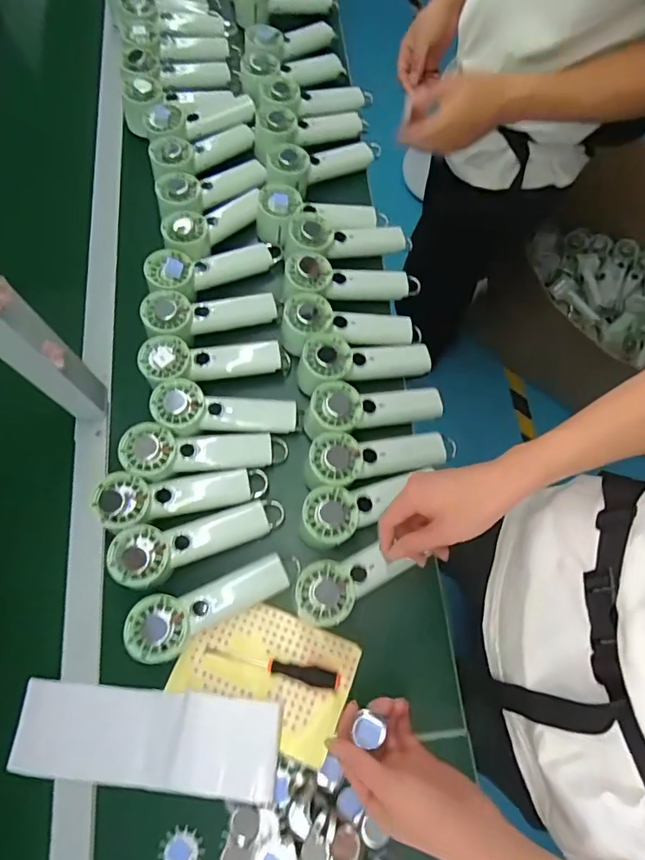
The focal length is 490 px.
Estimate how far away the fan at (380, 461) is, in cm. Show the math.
Edge pixels: (307, 458), (455, 454)
Real size across the line of sight: about 18.3 cm
Size in pixels = sqrt((455 - 307)^2 + (458 - 454)^2) = 148 px
Distance = focal length * real size / size in pixels = 490 * 18.3 / 148 = 60.6 cm
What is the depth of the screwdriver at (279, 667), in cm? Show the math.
Edge pixels: (205, 649), (339, 682)
Real size across the line of sight: about 15.1 cm
Size in pixels = sqrt((339 - 205)^2 + (682 - 649)^2) = 138 px
Distance = focal length * real size / size in pixels = 490 * 15.1 / 138 = 53.6 cm
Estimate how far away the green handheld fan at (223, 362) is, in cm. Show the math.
Edge pixels: (137, 364), (286, 353)
Real size across the line of sight: about 19.3 cm
Size in pixels = sqrt((286 - 137)^2 + (364 - 353)^2) = 149 px
Distance = focal length * real size / size in pixels = 490 * 19.3 / 149 = 63.5 cm
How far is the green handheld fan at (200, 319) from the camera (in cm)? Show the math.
Edge pixels: (139, 315), (277, 317)
Real size across the line of sight: about 18.6 cm
Size in pixels = sqrt((277 - 139)^2 + (317 - 315)^2) = 138 px
Distance = focal length * real size / size in pixels = 490 * 18.6 / 138 = 66.0 cm
